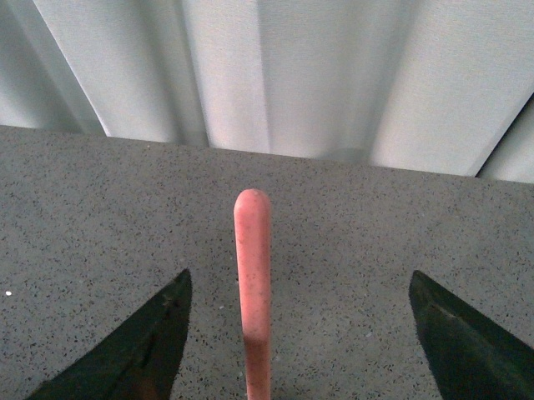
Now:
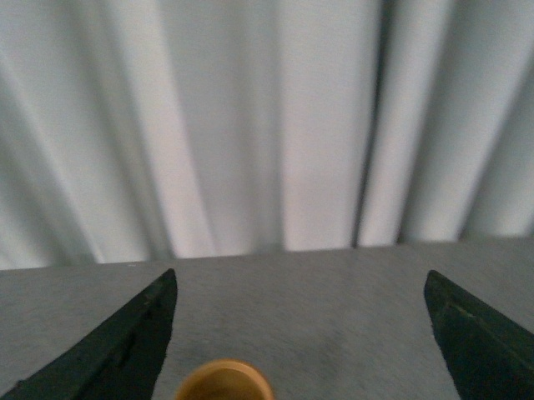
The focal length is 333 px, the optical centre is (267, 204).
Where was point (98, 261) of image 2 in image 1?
[105, 133]
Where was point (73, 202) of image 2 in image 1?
[51, 27]
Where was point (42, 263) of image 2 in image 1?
[32, 124]
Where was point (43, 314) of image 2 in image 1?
[21, 194]
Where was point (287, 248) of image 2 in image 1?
[376, 161]
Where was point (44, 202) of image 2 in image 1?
[25, 30]
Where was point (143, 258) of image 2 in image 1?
[164, 139]
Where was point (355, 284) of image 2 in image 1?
[481, 237]
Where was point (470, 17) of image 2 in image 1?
out of view
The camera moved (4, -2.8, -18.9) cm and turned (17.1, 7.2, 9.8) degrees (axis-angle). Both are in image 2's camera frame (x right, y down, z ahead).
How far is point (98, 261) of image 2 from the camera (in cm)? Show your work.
Same point in image 1: (105, 133)
Lens distortion: small
With the camera's turn undone = (105, 133) rotated by (-17.1, -7.2, -9.8) degrees = (49, 266)
Parallax in x = 49 - 98 = -49 px
Pixels from centre = 49 - 267 = -218 px
Depth = (focal length × move right - pixels from centre × move ahead) / parallax = (333 × 4 - (-218) × (-18.9)) / (-49) = (1332 - 4120.2) / (-49) = -2788.2 / (-49) = 56.9 cm
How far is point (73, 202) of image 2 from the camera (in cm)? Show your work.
Same point in image 1: (51, 27)
Lens distortion: small
With the camera's turn undone = (51, 27) rotated by (-17.1, -7.2, -9.8) degrees = (-9, 170)
Parallax in x = -9 - 73 = -82 px
Pixels from centre = -9 - 267 = -276 px
Depth = (focal length × move right - pixels from centre × move ahead) / parallax = (333 × 4 - (-276) × (-18.9)) / (-82) = (1332 - 5216.4) / (-82) = -3884.4 / (-82) = 47.4 cm
